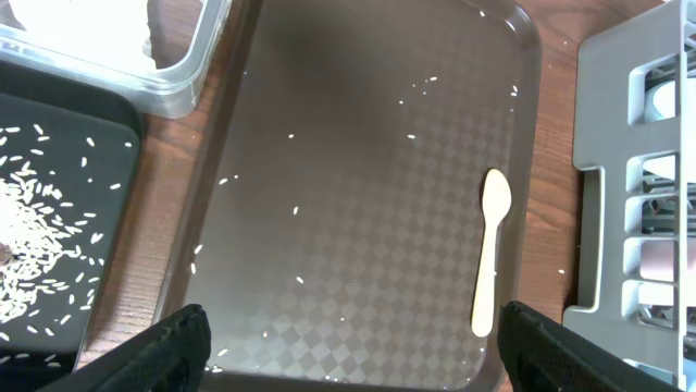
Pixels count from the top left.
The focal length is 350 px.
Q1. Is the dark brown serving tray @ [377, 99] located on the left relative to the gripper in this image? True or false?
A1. False

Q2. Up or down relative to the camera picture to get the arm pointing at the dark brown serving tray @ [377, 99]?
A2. up

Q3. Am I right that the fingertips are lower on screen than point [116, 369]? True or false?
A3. False

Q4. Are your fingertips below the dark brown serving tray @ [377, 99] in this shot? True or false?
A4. True

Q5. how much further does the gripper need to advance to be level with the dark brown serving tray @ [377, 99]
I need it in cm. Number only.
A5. 25.7

